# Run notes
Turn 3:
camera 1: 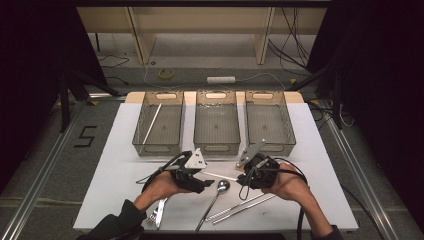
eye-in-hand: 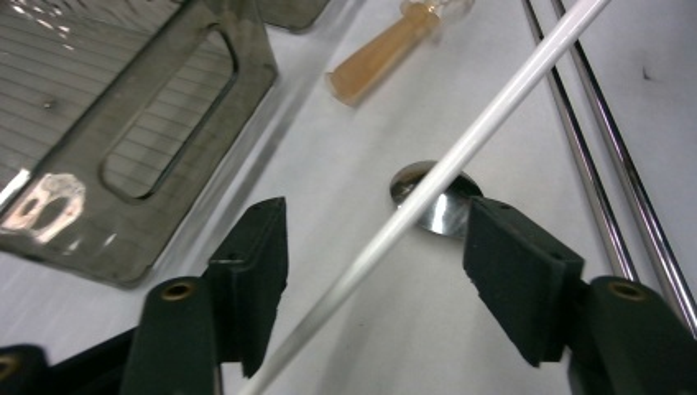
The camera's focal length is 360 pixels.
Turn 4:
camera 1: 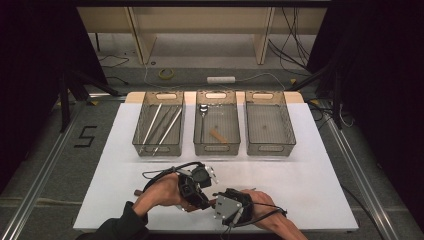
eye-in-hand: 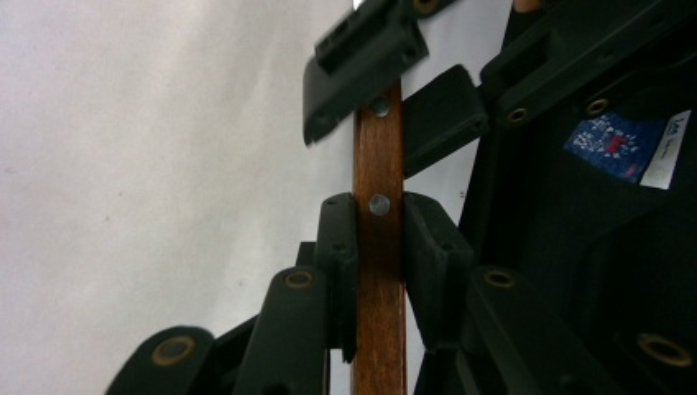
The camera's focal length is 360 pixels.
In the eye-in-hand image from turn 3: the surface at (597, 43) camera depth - 0.21 m.
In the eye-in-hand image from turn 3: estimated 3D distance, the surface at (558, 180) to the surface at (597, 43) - 0.10 m.
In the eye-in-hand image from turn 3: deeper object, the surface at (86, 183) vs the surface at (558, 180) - The surface at (558, 180).
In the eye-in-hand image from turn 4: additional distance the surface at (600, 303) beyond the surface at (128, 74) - 0.07 m.
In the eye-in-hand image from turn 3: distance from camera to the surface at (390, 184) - 0.18 m.
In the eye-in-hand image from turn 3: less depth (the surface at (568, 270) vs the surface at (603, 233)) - The surface at (568, 270).
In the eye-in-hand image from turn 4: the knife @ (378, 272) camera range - 0.09 m.
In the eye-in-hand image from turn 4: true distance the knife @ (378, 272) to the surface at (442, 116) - 0.05 m.
